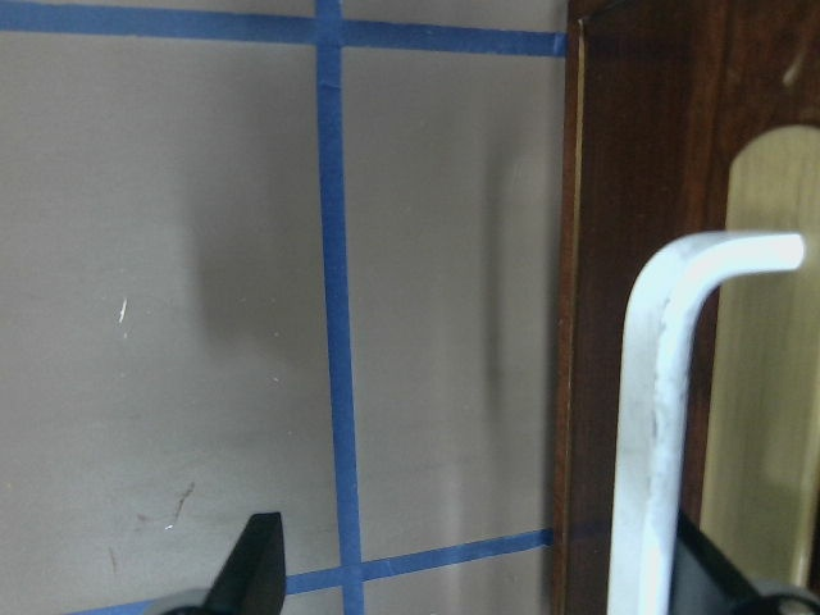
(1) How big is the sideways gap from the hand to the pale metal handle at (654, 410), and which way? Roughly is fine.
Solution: right by 4 centimetres
